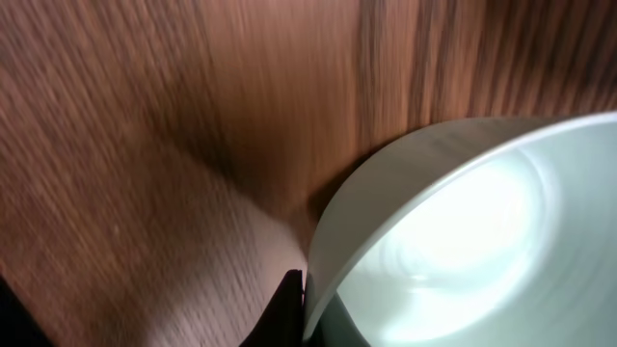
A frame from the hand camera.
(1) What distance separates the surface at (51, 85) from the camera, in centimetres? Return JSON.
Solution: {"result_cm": 8.2}
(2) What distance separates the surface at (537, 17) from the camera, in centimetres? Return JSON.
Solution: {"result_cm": 9.1}
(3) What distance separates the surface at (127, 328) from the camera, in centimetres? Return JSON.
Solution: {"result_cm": 11.9}
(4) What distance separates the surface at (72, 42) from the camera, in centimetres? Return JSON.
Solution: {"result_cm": 7.8}
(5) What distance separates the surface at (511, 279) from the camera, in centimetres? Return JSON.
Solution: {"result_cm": 12.2}
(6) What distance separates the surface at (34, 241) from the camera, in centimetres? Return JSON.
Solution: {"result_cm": 9.9}
